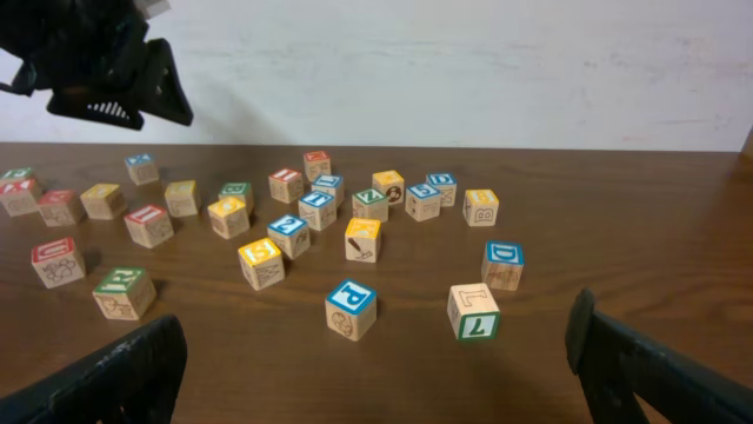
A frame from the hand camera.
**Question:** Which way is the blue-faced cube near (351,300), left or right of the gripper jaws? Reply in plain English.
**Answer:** I'm going with left.

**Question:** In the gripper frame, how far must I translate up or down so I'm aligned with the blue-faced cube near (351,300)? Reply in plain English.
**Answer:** You'd move 4.3 inches down.

